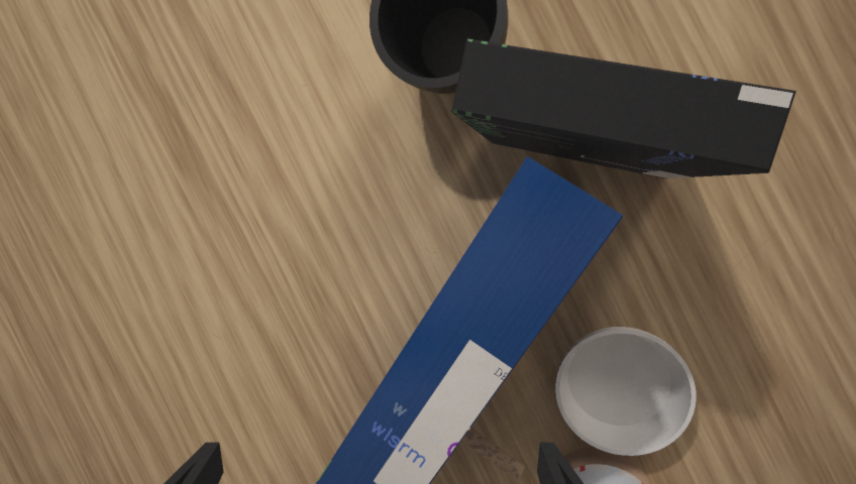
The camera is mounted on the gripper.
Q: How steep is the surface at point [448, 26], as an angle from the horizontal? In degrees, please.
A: 0
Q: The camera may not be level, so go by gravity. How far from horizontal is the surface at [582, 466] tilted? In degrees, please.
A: 89
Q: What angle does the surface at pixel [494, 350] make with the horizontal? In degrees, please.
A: 0
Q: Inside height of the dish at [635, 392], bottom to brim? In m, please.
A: 0.016
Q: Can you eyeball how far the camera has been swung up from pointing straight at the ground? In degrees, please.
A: 15
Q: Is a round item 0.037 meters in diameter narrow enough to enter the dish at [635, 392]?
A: Yes.
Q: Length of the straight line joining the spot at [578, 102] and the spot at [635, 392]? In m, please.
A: 0.162
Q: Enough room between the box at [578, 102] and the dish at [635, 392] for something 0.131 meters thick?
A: No.
